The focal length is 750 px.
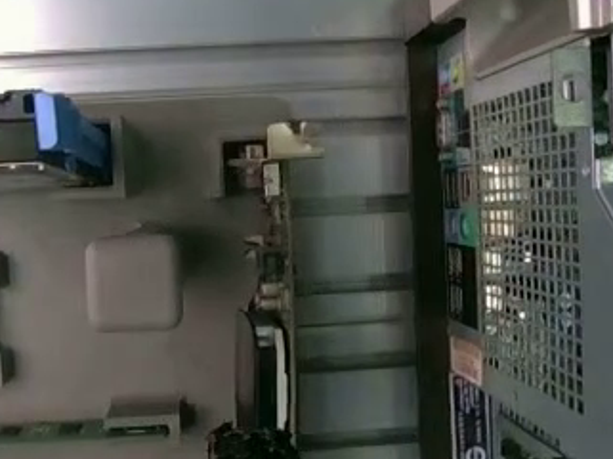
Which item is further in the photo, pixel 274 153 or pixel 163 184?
pixel 163 184

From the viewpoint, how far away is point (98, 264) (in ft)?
0.745

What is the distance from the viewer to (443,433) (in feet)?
1.247

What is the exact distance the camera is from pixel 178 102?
368 mm

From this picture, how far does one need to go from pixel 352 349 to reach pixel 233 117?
13.2cm

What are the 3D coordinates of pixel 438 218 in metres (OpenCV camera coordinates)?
(0.063, -0.005, 0.376)

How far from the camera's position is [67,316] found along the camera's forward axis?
1.185 ft

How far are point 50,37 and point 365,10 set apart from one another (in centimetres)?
15.9

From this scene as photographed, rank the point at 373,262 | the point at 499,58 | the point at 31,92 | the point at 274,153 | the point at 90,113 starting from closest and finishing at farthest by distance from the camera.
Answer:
the point at 31,92 → the point at 274,153 → the point at 499,58 → the point at 90,113 → the point at 373,262

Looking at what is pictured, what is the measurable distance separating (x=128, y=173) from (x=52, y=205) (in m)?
0.048

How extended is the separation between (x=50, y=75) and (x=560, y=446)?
279mm

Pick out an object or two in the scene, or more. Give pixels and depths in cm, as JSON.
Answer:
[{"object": "gpu", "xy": [272, 316], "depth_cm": 31.1}]

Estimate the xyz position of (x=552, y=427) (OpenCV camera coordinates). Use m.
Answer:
(0.086, 0.070, 0.278)

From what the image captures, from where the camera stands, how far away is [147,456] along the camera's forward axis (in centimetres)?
36.6

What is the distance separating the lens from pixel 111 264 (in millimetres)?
227

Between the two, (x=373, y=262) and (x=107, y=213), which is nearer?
(x=107, y=213)

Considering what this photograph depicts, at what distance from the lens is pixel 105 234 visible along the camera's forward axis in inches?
14.25

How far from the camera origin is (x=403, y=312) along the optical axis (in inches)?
15.47
